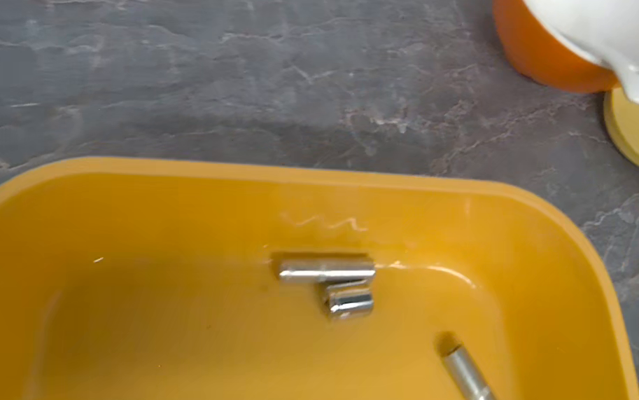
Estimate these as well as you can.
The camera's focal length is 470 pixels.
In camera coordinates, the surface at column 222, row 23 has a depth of 27.5 cm.
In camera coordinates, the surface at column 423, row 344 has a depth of 22.7 cm.
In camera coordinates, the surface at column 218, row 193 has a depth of 17.7 cm.
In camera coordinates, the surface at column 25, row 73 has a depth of 23.9 cm.
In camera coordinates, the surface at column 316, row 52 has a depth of 28.1 cm.
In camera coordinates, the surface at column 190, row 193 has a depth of 17.5 cm.
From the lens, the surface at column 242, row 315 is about 21.4 cm away.
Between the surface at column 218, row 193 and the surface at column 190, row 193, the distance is 1.0 cm.
